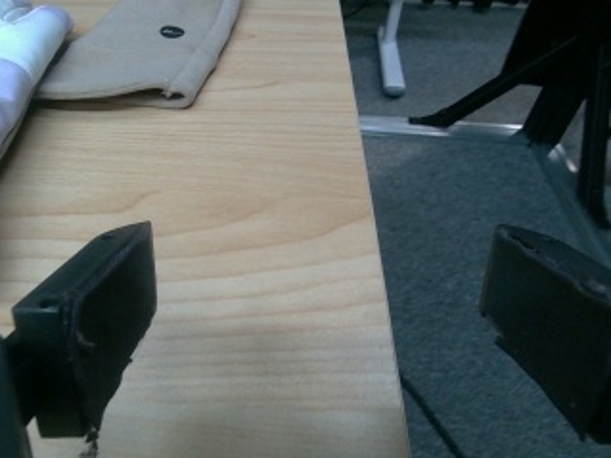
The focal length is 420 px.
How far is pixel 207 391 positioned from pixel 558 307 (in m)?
0.088

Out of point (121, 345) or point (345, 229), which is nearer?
point (121, 345)

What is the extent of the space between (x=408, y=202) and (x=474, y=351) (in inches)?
15.59

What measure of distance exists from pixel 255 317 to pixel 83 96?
0.153 m

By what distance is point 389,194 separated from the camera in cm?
106.3

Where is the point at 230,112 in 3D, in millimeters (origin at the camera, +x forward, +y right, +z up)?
(215, -39, 61)

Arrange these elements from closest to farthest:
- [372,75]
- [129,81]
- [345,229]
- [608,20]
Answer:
1. [345,229]
2. [129,81]
3. [608,20]
4. [372,75]

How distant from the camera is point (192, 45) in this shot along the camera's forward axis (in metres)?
0.241

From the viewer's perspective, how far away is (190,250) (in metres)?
0.150

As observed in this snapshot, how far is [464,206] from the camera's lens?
105.1 cm

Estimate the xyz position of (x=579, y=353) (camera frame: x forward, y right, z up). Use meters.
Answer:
(0.073, 0.046, -0.021)

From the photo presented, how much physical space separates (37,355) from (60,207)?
119mm

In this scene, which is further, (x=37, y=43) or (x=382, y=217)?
(x=382, y=217)

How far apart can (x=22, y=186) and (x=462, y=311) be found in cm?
82.2

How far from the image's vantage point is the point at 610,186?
1095mm

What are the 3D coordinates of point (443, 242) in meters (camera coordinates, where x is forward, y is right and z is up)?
(0.965, 0.310, -0.030)

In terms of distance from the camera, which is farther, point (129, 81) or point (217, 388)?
point (129, 81)

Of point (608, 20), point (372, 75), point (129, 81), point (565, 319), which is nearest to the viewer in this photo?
point (565, 319)

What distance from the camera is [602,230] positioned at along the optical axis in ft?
3.256

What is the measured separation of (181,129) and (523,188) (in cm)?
110.1

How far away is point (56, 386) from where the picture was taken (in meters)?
0.062

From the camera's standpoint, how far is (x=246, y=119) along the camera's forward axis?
21.0cm

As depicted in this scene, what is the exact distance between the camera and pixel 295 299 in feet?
0.455
